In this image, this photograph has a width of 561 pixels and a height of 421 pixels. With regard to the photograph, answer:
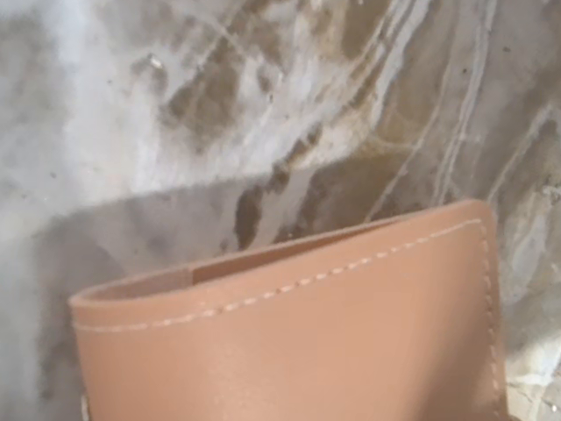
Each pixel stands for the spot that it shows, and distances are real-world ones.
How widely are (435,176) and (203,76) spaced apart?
0.051 metres

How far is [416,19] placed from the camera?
0.392 feet

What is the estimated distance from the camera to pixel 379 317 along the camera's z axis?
91 millimetres

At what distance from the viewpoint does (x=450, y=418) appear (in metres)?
0.101

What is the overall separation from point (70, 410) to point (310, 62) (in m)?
0.068

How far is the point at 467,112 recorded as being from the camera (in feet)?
0.415

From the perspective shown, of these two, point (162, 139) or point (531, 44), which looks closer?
point (162, 139)

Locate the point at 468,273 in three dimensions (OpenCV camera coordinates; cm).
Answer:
(3.1, 1.1, 10.3)

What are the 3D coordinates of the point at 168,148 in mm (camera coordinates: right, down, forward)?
(-18, -9, 94)

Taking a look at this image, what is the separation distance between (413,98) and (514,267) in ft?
0.142

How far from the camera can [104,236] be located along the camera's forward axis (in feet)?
0.290

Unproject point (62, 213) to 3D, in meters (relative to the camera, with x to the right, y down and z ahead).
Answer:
(-0.033, 0.001, 0.085)

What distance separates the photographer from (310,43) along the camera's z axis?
108mm

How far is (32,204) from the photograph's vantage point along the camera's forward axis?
8.3 centimetres

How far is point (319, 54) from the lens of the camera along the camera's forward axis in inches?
4.27

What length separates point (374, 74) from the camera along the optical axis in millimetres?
115

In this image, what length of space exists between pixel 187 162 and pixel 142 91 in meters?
0.012

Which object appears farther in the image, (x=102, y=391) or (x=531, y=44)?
(x=531, y=44)

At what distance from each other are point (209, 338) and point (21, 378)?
31 mm

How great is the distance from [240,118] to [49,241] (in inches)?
1.43
